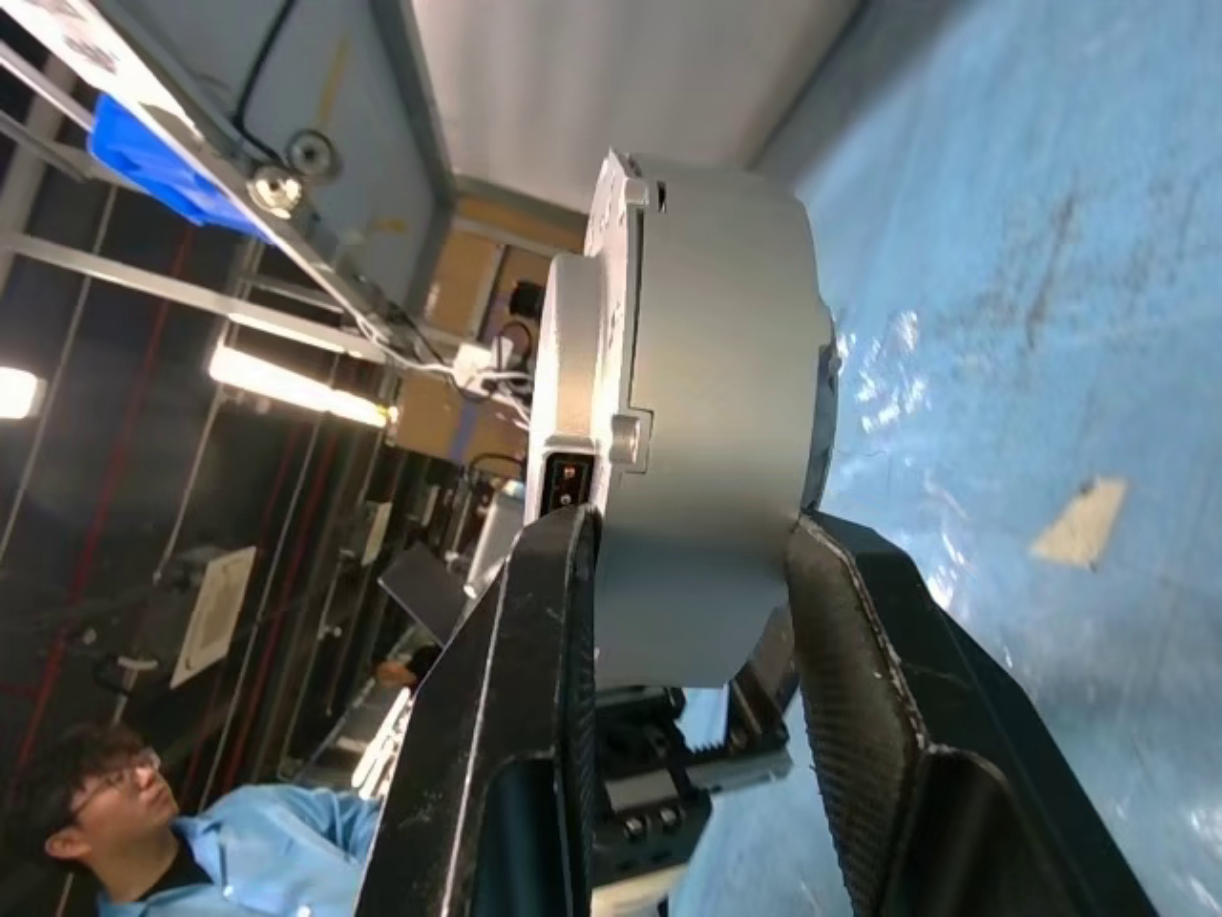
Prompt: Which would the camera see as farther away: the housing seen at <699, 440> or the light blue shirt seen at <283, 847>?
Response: The light blue shirt.

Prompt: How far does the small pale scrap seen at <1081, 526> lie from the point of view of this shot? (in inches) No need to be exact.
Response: 8 in.

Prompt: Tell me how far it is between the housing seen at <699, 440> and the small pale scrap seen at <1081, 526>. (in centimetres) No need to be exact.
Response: 16 cm.

